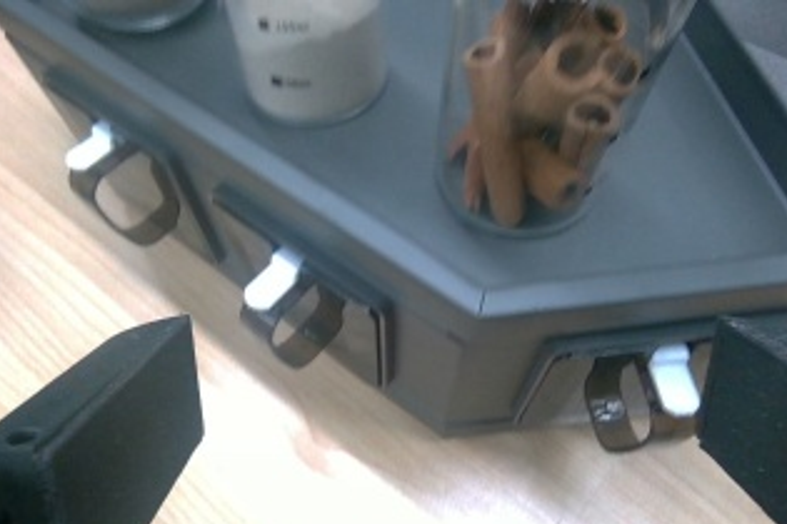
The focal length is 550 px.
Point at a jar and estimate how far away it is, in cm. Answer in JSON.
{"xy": [308, 41], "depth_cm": 17.5}
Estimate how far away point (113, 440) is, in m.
0.069
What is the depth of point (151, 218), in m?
0.272
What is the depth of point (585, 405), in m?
0.233
